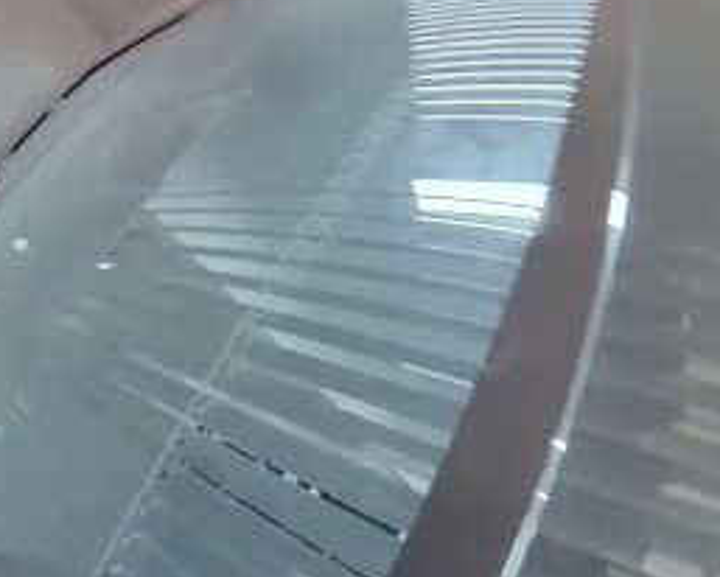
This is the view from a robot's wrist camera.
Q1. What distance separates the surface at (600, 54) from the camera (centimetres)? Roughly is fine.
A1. The surface at (600, 54) sits about 25 centimeters away.

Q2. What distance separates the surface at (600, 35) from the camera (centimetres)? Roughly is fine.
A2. The surface at (600, 35) sits about 26 centimeters away.

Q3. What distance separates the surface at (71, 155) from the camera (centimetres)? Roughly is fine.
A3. The surface at (71, 155) sits about 65 centimeters away.

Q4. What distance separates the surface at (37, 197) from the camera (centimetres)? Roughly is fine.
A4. The surface at (37, 197) sits about 61 centimeters away.

